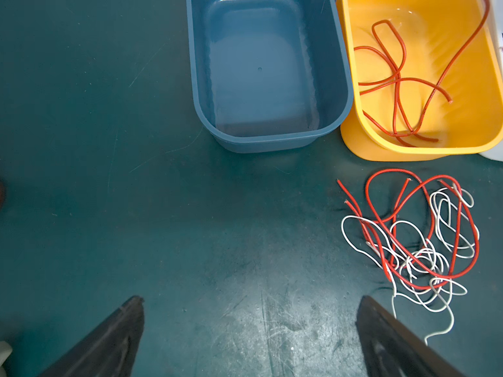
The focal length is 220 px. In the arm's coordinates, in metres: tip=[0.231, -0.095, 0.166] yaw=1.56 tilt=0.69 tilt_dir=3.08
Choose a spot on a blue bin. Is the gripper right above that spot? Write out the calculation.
Blue bin: pixel (273, 92)
Going straight down, the gripper lands at: (243, 268)
Offset right in the picture ≈ 0.039 m
Offset up in the picture ≈ 0.208 m
Picture right, in the arm's axes = (cos(yaw), sin(yaw)) = (cos(1.56), sin(1.56)) = (0.011, 1.000)
Picture up, in the arm's axes = (-sin(yaw), cos(yaw)) = (-1.000, 0.011)
Move = offset right × picture right + offset up × picture up = 0.039 × (0.011, 1.000) + 0.208 × (-1.000, 0.011) = (-0.208, 0.041) m
New position = tip + move = (0.231, -0.095) + (-0.208, 0.041) = (0.023, -0.054) m
Length of the move = √((-0.208)² + 0.041²) = 0.212 m
Lined up (within 0.02 m)? 0.212 ≥ 0.02, so no
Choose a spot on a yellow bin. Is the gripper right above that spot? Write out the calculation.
Yellow bin: pixel (435, 25)
Going straight down, the gripper lands at: (243, 268)
Offset right in the picture ≈ 0.262 m
Offset up in the picture ≈ 0.297 m
Picture right, in the arm's axes = (cos(yaw), sin(yaw)) = (cos(1.56), sin(1.56)) = (0.011, 1.000)
Picture up, in the arm's axes = (-sin(yaw), cos(yaw)) = (-1.000, 0.011)
Move = offset right × picture right + offset up × picture up = 0.262 × (0.011, 1.000) + 0.297 × (-1.000, 0.011) = (-0.294, 0.265) m
New position = tip + move = (0.231, -0.095) + (-0.294, 0.265) = (-0.063, 0.170) m
Length of the move = √((-0.294)² + 0.265²) = 0.396 m
Lined up (within 0.02 m)? 0.396 ≥ 0.02, so no
